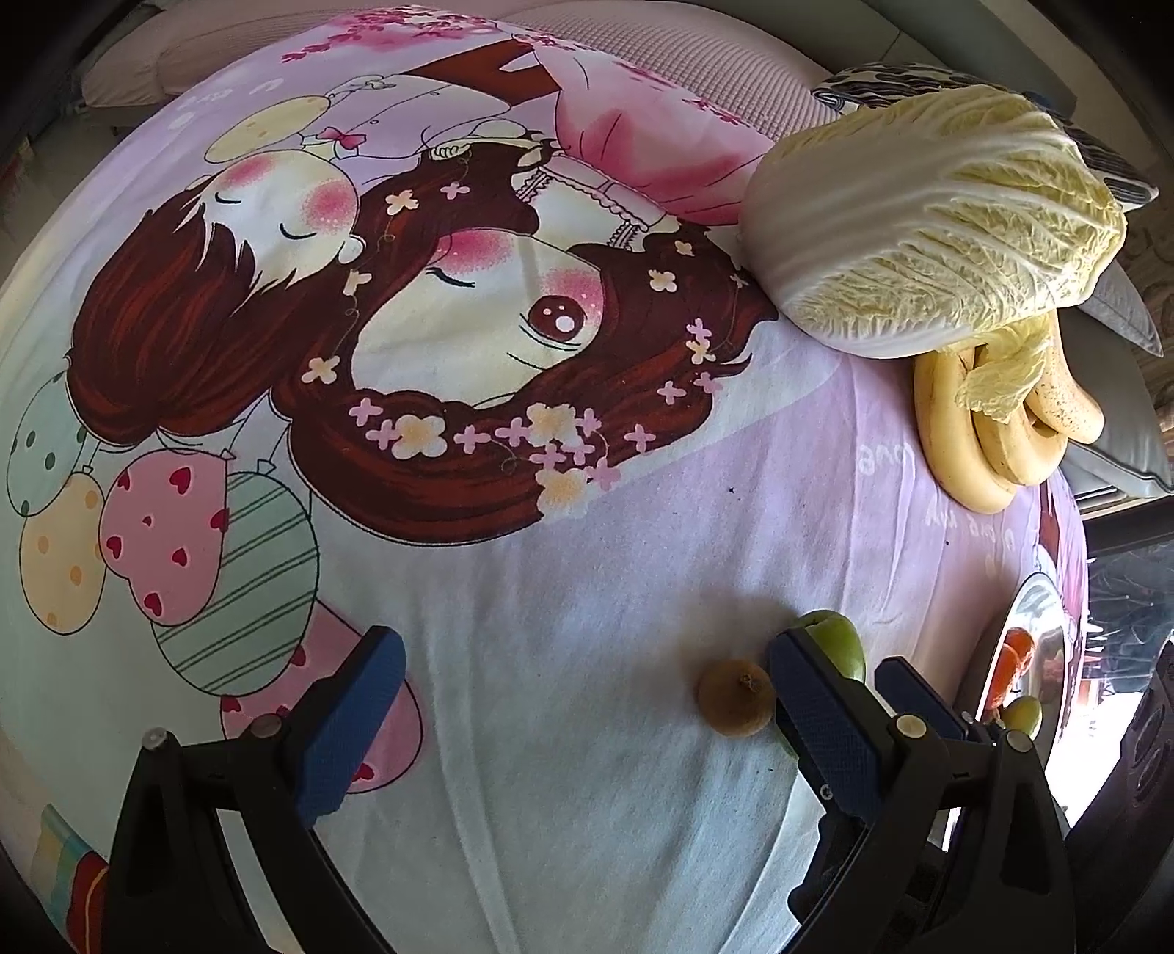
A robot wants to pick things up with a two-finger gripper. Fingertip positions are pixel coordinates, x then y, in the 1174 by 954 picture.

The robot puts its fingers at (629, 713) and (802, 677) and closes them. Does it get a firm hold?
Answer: Yes

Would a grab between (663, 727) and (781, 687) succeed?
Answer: Yes

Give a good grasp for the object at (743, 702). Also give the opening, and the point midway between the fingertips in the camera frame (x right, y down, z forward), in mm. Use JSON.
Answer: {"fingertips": [[668, 716], [774, 678]], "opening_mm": 43, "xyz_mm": [46, 64, 134]}

